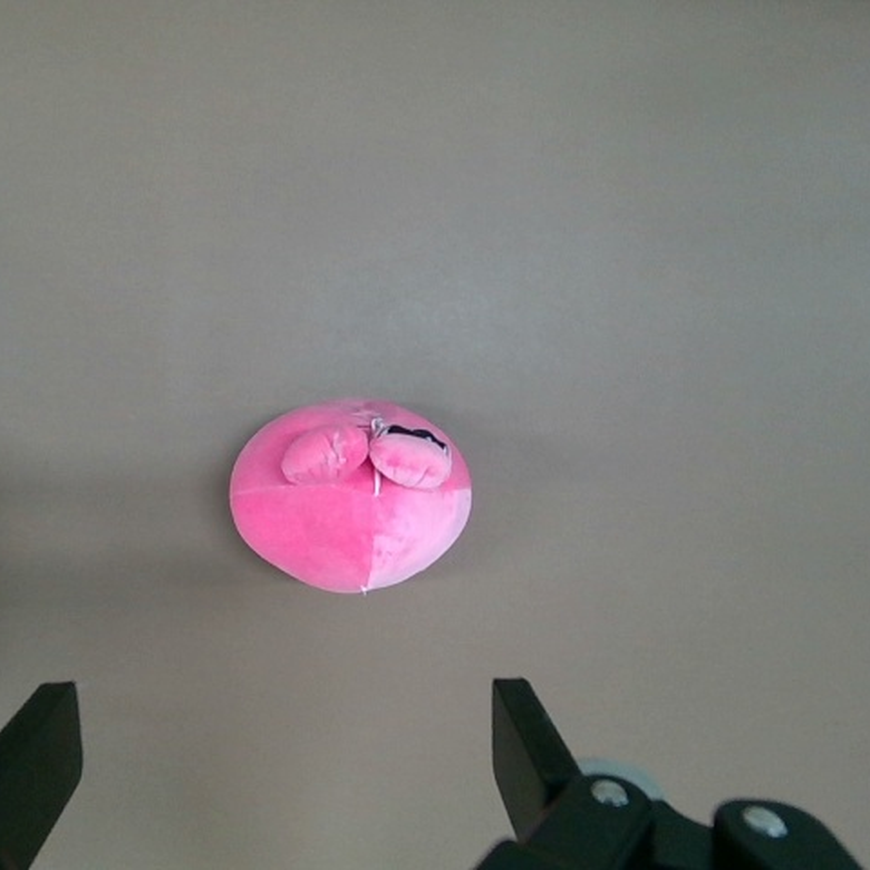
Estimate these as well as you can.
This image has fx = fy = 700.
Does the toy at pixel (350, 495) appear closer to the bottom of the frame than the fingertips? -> No.
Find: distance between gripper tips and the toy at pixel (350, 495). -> Roughly 31.9 cm.
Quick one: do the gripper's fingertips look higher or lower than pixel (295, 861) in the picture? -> Higher.
